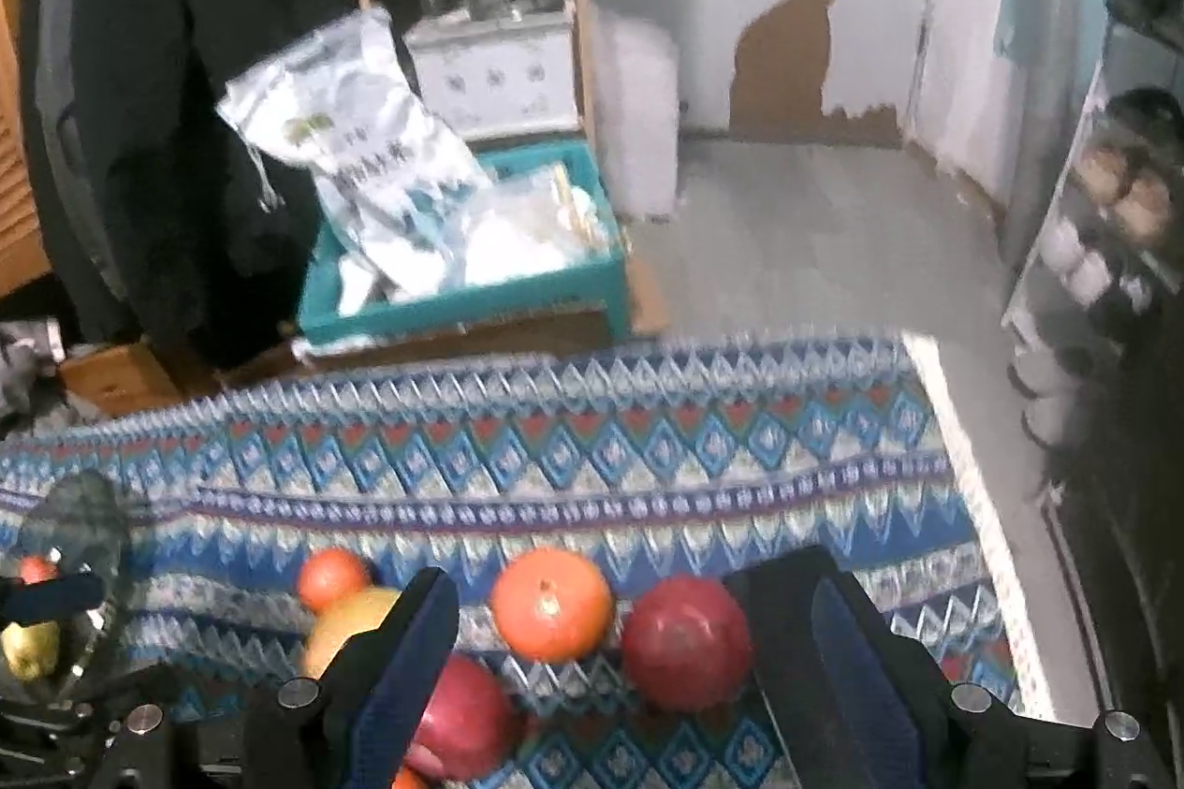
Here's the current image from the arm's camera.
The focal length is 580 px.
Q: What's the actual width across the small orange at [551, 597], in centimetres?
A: Approximately 6.7 cm.
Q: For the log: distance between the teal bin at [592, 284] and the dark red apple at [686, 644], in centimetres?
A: 39.9 cm
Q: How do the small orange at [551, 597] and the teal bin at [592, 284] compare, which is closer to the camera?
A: It looks like the small orange is nearer.
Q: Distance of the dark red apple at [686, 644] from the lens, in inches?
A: Roughly 10.4 in from the viewpoint.
